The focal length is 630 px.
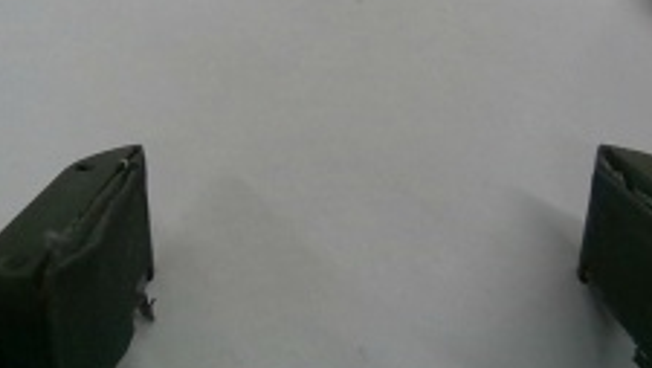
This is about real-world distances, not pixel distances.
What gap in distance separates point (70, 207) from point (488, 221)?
73mm

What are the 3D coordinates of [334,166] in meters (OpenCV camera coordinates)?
(0.002, -0.003, 0.119)

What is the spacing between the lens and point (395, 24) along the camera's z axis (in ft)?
0.439

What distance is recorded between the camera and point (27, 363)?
6.4 cm

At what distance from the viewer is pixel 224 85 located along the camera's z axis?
0.415ft

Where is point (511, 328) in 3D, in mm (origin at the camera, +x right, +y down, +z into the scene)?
(31, 24, 108)

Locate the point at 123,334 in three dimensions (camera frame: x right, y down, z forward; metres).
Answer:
(-0.026, 0.019, 0.082)

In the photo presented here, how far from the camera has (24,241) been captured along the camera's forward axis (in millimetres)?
67

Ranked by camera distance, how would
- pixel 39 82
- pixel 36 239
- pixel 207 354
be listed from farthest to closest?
pixel 39 82 → pixel 207 354 → pixel 36 239

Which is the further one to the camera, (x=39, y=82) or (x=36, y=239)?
(x=39, y=82)

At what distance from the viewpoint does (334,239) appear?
11.3 centimetres

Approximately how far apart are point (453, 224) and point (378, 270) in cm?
1.7

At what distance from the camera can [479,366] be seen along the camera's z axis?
0.105 m

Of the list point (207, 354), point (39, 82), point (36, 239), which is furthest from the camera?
point (39, 82)

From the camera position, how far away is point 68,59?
0.420 ft

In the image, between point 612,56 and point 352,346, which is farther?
point 612,56

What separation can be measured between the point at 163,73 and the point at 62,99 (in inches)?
0.81

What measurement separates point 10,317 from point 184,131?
63 mm

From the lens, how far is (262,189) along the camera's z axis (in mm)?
117

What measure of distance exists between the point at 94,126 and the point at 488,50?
82 mm

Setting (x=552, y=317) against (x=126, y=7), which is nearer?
(x=552, y=317)

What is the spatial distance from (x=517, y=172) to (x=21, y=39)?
105 mm

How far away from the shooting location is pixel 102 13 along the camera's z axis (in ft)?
0.438
